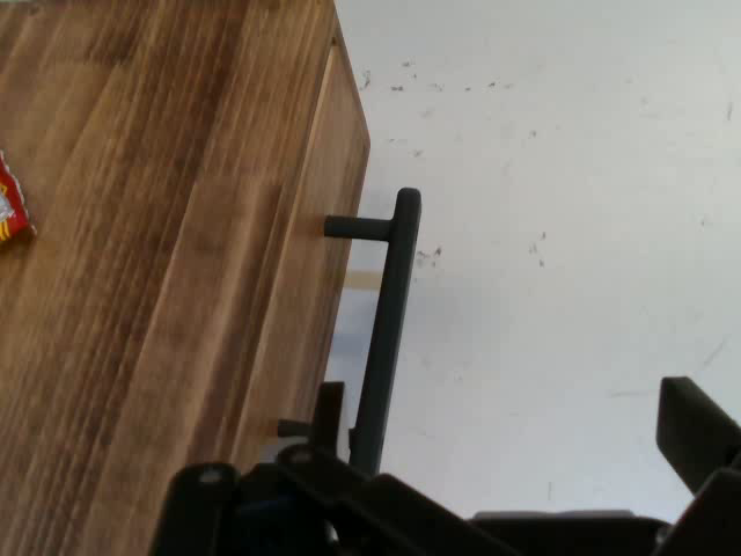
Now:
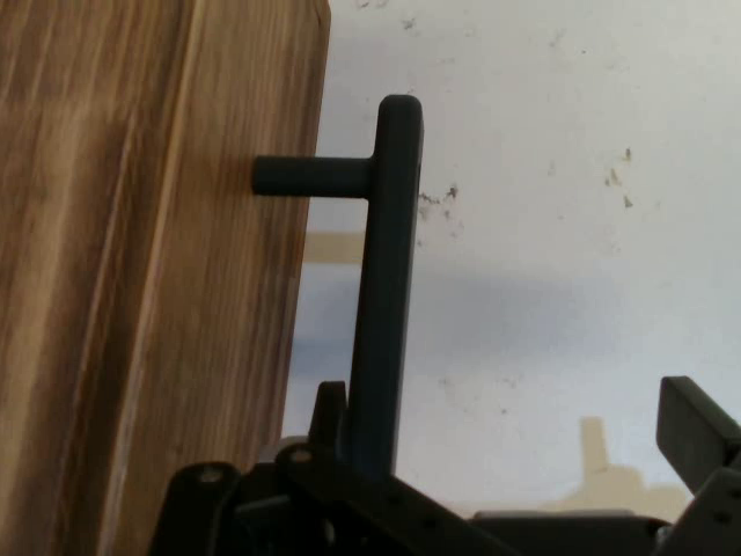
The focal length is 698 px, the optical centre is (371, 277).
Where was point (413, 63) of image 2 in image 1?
[419, 175]
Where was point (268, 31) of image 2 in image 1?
[338, 151]
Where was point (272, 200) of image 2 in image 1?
[333, 240]
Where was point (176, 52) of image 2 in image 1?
[302, 158]
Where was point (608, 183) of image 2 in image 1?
[531, 251]
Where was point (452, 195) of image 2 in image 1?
[438, 253]
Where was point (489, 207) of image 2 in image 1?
[459, 261]
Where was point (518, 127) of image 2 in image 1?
[480, 216]
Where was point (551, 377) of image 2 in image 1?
[490, 361]
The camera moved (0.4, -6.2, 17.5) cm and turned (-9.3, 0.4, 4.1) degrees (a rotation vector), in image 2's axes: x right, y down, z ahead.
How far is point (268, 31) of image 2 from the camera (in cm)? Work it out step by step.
Same point in image 1: (338, 151)
Lens distortion: small
Without the rotation = (338, 151) rotated by (9.3, -0.4, -4.1) degrees = (318, 32)
Parallax in x = 318 - 268 = 50 px
Pixels from centre = 318 - 371 = -53 px
Depth = (focal length · move right - pixels from centre · move ahead) / parallax = (698 · 0.4 - (-53) · 17.5) / 50 = (279.2 - (-927.5)) / 50 = 1206.7 / 50 = 24.1 cm
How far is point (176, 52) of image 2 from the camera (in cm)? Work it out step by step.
Same point in image 1: (302, 158)
Lens distortion: small
Without the rotation = (302, 158) rotated by (9.3, -0.4, -4.1) degrees = (281, 43)
Parallax in x = 281 - 176 = 105 px
Pixels from centre = 281 - 371 = -90 px
Depth = (focal length · move right - pixels from centre · move ahead) / parallax = (698 · 0.4 - (-90) · 17.5) / 105 = (279.2 - (-1575)) / 105 = 1854.2 / 105 = 17.7 cm
